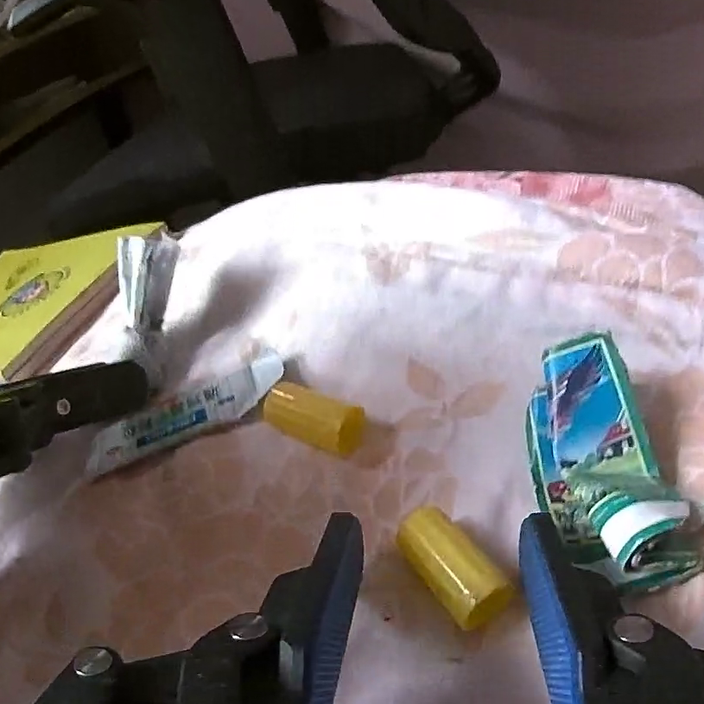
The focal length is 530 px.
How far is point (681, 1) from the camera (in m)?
0.585
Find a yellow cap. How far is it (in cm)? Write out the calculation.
Location: (454, 569)
Edges: (429, 589), (476, 542)
Apparent size = √((476 - 429)² + (589 - 542)²) = 66 px
True size ≈ 1.5 cm
Depth = focal length · true size / apparent size = 530 · 1.5 / 66 = 12.0 cm
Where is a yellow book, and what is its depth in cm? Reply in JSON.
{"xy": [6, 313], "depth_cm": 23.6}
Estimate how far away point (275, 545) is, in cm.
13.0
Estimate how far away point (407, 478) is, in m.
0.145
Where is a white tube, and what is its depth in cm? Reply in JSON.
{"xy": [188, 417], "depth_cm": 16.5}
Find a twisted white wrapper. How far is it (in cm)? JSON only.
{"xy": [146, 288], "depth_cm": 18.4}
